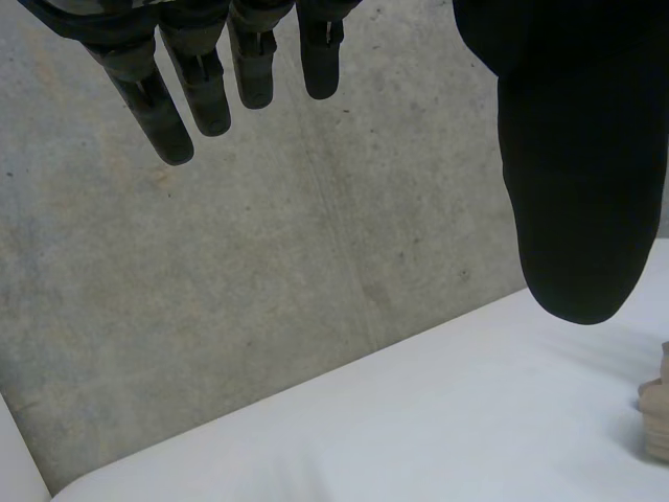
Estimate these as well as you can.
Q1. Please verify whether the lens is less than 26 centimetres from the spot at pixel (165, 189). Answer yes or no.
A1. No

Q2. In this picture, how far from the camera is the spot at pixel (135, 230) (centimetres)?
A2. 64.0 centimetres

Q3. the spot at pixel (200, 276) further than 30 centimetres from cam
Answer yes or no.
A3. Yes

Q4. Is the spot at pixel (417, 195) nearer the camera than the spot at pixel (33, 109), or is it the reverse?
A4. The spot at pixel (33, 109)

